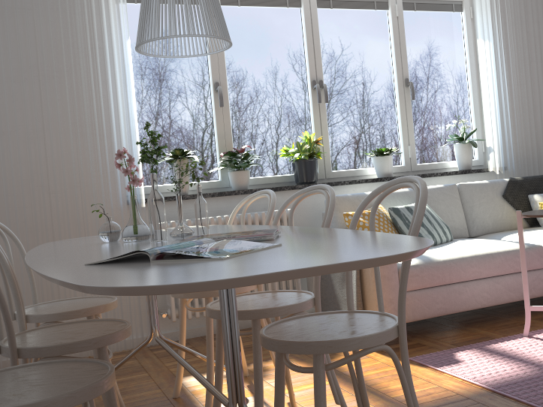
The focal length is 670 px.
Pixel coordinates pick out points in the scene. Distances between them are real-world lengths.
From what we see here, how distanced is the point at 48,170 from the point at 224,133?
124 centimetres

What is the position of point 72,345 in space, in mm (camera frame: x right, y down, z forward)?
(-588, 421, 2023)

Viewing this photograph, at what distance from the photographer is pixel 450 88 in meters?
5.46

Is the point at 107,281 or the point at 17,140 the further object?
the point at 17,140

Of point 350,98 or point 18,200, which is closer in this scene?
point 18,200

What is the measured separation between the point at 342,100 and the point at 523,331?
2333 millimetres

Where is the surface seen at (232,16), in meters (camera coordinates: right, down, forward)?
(-0.28, -1.36, 4.82)

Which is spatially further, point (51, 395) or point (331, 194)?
point (331, 194)

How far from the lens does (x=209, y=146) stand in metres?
4.75

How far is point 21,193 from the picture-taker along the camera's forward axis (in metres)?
4.03

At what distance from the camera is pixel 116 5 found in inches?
165

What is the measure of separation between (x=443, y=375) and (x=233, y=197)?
201cm

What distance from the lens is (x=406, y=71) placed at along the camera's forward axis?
527 centimetres

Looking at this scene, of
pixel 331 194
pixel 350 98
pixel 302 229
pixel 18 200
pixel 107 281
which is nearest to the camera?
pixel 107 281

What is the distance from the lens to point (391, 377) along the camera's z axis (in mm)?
3080

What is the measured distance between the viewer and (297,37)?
16.4 ft

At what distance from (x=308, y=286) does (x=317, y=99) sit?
144 centimetres

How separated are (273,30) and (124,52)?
1206 mm

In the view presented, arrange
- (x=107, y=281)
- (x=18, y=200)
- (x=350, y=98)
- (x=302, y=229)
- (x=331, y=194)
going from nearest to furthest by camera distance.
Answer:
(x=107, y=281) → (x=302, y=229) → (x=331, y=194) → (x=18, y=200) → (x=350, y=98)

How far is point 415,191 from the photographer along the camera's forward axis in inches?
74.7

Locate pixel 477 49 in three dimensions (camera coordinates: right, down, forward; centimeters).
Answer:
(174, -130, 551)

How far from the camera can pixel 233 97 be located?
4.81 metres

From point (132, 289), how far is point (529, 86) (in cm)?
493
